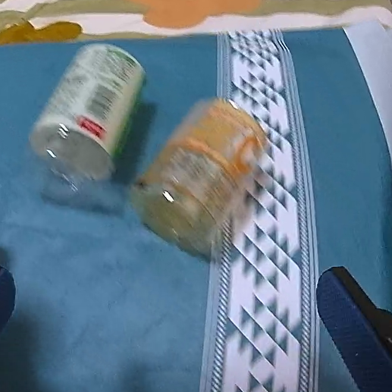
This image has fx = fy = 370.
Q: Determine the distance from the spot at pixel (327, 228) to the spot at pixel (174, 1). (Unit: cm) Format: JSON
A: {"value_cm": 59.7}
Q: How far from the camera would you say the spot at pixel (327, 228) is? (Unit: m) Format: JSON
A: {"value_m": 0.235}
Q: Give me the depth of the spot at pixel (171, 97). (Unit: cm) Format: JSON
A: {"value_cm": 29.0}
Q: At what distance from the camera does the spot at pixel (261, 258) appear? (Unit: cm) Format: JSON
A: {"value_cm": 22.6}
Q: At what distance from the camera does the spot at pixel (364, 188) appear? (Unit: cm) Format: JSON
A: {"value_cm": 24.7}
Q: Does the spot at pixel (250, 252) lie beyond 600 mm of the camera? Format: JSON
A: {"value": false}
